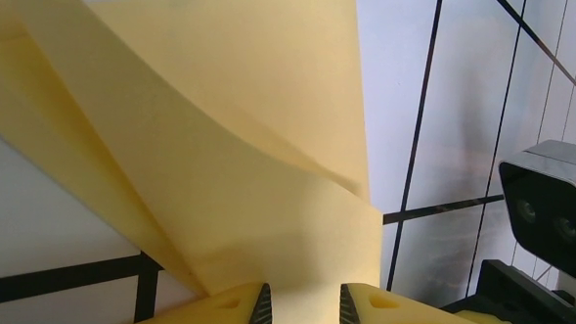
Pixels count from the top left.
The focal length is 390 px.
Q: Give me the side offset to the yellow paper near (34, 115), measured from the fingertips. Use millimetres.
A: Left 40 millimetres
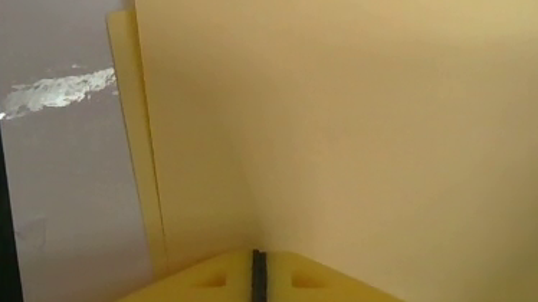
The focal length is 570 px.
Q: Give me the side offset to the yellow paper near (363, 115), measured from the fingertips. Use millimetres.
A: Right 19 millimetres
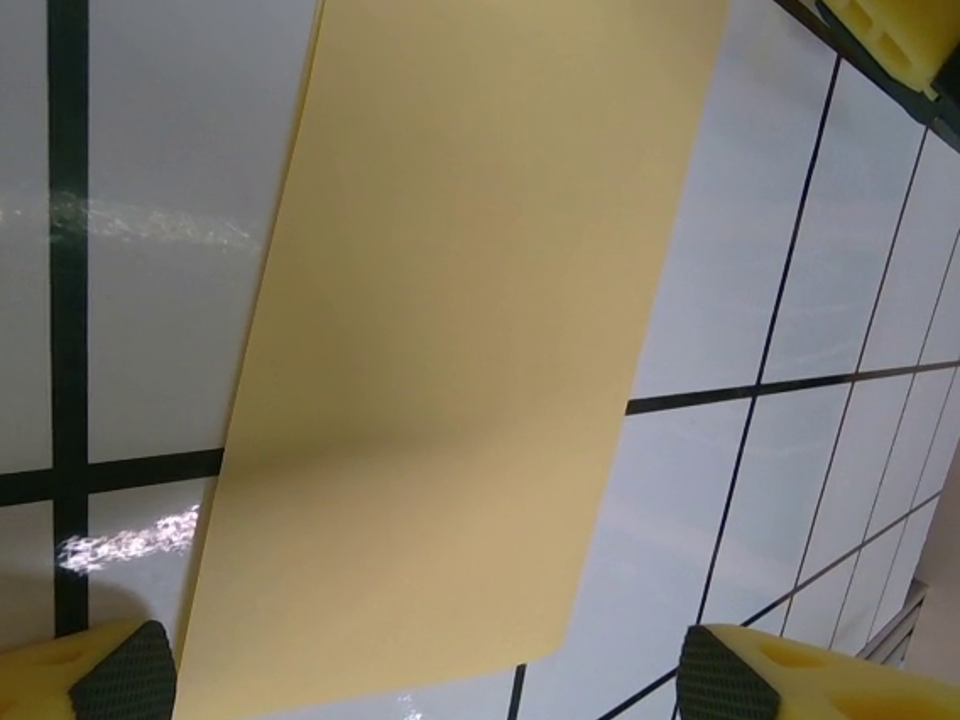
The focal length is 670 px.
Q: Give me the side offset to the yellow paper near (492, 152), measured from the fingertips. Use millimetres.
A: Right 11 millimetres
